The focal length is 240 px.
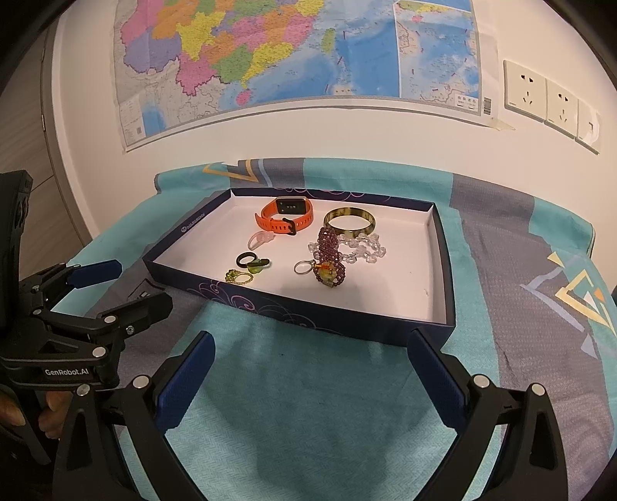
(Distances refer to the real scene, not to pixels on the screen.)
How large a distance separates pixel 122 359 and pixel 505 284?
14.86 inches

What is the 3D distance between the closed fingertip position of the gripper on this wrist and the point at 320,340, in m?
0.041

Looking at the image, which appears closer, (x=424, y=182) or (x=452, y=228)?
(x=452, y=228)

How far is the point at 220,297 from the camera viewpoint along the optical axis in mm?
192

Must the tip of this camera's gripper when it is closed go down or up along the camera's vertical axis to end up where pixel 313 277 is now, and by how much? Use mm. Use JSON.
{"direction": "up", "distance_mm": 26}

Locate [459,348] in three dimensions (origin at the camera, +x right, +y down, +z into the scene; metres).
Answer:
(0.113, 0.061, 0.144)

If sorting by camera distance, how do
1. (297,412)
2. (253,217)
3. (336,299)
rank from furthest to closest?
(253,217)
(336,299)
(297,412)

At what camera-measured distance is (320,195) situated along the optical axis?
304 millimetres

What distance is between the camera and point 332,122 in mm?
340

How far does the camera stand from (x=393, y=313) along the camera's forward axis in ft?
0.581

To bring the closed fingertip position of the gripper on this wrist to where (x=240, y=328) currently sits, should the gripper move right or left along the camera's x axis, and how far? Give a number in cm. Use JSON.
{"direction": "left", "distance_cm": 5.6}

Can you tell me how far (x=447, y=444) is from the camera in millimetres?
93

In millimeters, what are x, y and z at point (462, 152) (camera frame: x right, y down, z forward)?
(246, -183, 288)

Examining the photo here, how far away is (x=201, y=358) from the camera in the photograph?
91 millimetres

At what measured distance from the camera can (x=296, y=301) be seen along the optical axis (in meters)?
0.158

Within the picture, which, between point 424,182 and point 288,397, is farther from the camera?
point 424,182

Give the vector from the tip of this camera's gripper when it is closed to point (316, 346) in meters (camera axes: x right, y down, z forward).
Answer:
(0.004, 0.021, 0.034)

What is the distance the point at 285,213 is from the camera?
314mm

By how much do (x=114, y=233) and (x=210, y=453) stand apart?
0.454 metres

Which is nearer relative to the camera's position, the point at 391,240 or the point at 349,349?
the point at 349,349

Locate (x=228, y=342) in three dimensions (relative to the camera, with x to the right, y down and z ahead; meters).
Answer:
(-0.063, 0.059, 0.170)

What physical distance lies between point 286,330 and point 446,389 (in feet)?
0.420

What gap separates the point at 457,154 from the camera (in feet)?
0.967

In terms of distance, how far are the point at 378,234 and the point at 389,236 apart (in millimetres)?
13

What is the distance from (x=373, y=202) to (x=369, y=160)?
0.123 meters

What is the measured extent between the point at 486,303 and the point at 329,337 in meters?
0.148

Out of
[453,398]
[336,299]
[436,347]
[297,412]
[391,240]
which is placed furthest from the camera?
[391,240]
